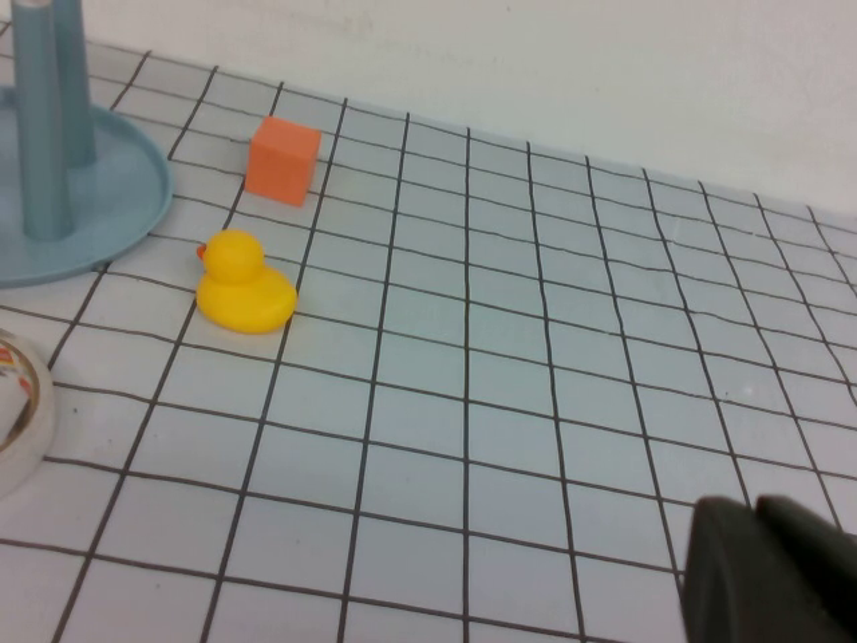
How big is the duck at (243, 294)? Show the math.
Physical span ≈ 5.3 cm
Endpoints: (204, 244), (271, 329)
Apparent span = √((271 - 204)² + (329 - 244)²) = 108 px
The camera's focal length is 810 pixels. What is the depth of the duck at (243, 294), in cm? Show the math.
Depth = focal length × physical span / apparent span = 810 × 5.3 / 108 = 39.8 cm
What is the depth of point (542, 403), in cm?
42.2
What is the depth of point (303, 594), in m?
0.314
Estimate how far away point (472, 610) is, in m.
0.326
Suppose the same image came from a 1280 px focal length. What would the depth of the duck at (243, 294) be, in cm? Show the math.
Depth = focal length × physical span / apparent span = 1280 × 5.3 / 108 = 62.8 cm
